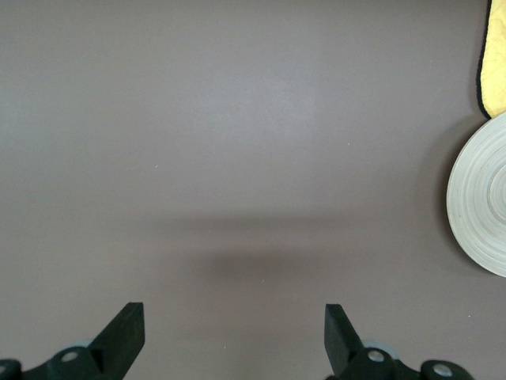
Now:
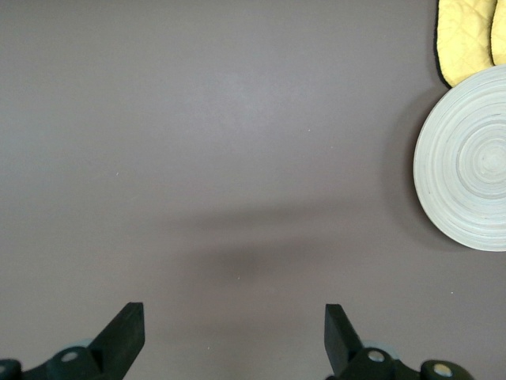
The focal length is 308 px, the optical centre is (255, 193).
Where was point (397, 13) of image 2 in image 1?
[445, 41]
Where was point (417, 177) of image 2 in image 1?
[449, 200]
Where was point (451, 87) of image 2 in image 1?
[490, 117]
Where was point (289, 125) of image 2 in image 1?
[331, 137]
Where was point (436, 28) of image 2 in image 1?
[482, 59]
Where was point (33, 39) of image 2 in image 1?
[92, 29]
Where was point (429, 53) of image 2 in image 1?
[472, 82]
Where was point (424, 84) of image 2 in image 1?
[463, 111]
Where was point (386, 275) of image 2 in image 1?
[408, 293]
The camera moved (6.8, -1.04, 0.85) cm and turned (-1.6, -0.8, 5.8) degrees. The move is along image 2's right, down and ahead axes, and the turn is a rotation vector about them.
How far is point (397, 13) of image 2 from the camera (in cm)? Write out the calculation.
Match in image 1: (445, 41)
Lens distortion: small
Corrected for the turn = (445, 41) rotated by (1.6, 0.8, -5.8) degrees = (437, 10)
Parallax in x = 437 − 397 = 40 px
Pixels from centre = 437 − 255 = 182 px
Depth = (focal length × move right − pixels from centre × move ahead) ÷ parallax = (308 × 6.8 − 182 × 0.85) ÷ 40 = (2094.4 − 154.7) ÷ 40 = 1939.7 ÷ 40 = 48.5 cm
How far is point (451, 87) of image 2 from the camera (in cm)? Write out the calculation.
Match in image 1: (490, 117)
Lens distortion: small
Corrected for the turn = (490, 117) rotated by (1.6, 0.8, -5.8) degrees = (489, 83)
Parallax in x = 489 − 451 = 38 px
Pixels from centre = 489 − 255 = 234 px
Depth = (focal length × move right − pixels from centre × move ahead) ÷ parallax = (308 × 6.8 − 234 × 0.85) ÷ 38 = (2094.4 − 198.9) ÷ 38 = 1895.5 ÷ 38 = 49.9 cm
